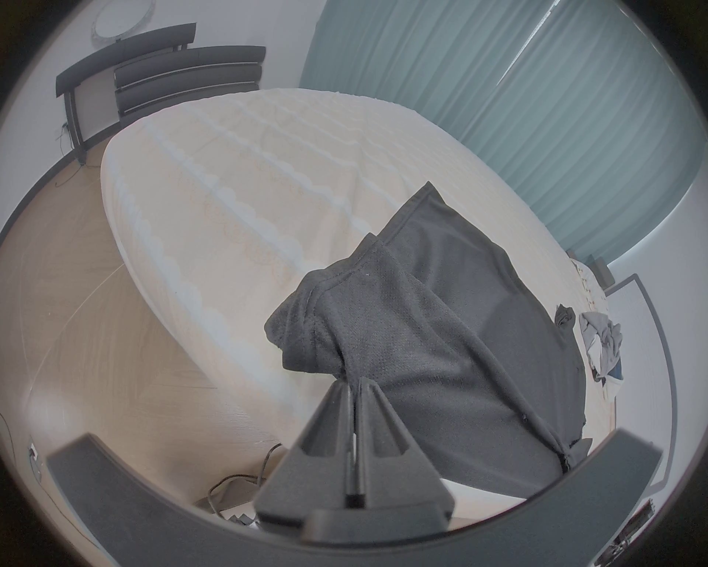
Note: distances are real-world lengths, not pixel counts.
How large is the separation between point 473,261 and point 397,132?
43.0 cm

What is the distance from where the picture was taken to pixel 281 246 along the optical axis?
0.473 ft

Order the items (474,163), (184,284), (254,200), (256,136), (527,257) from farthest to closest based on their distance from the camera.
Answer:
(474,163)
(527,257)
(256,136)
(254,200)
(184,284)

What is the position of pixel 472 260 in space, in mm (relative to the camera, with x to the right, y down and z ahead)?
(162, -32, 232)

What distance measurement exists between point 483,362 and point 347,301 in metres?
0.142

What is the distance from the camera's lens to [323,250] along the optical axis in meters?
0.156

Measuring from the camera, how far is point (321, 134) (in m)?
0.269

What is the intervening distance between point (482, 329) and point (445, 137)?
101.5 cm

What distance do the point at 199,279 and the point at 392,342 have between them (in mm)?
144

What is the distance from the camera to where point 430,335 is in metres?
0.144

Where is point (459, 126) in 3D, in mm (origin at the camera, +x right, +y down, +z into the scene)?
(778, -1152, 1038)

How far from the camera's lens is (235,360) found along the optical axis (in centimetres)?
10.5

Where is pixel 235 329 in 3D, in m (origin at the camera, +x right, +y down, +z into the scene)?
(-0.075, 0.029, 0.110)

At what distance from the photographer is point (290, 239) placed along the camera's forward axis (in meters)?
0.150

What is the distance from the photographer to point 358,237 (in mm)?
180

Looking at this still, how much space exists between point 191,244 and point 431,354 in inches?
8.08

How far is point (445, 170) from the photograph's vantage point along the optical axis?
0.402m

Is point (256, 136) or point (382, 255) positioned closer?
point (382, 255)

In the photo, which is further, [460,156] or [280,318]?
[460,156]

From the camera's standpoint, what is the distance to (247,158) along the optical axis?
177mm

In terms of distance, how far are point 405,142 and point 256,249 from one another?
463 mm

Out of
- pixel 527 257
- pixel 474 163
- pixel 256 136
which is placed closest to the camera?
pixel 256 136

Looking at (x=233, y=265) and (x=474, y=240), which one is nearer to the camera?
(x=233, y=265)
